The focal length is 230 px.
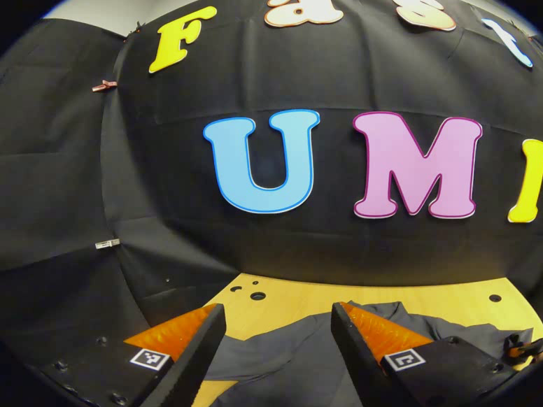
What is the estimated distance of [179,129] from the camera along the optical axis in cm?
64.5

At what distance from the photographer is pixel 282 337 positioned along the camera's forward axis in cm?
49.2

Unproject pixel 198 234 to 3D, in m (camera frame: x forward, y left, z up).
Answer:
(0.779, 0.267, -0.128)

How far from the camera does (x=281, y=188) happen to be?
604 millimetres

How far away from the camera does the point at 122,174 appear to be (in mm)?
728

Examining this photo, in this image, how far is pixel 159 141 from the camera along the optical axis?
0.686 meters

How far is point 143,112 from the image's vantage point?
670 mm

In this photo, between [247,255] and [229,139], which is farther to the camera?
[247,255]

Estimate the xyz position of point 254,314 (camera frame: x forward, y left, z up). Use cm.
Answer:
(61.7, 5.6, -39.0)

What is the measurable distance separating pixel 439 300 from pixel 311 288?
1.490 ft

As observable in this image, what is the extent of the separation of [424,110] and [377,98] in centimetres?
12.4

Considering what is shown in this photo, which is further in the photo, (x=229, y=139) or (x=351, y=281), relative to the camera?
(x=351, y=281)

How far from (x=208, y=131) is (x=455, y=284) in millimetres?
1013

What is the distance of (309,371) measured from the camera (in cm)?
36.4

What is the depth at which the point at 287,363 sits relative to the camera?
0.400 m

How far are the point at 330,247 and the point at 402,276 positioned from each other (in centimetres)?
27.5

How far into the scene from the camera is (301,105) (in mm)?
516

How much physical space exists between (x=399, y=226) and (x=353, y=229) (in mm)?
130

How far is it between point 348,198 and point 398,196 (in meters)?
0.135

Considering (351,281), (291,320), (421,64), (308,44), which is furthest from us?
(351,281)

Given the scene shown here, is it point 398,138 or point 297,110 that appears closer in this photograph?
point 398,138

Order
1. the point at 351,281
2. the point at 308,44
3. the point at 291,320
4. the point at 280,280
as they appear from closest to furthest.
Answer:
the point at 308,44, the point at 291,320, the point at 351,281, the point at 280,280

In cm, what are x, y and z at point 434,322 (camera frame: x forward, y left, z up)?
(40.2, -43.6, -36.4)
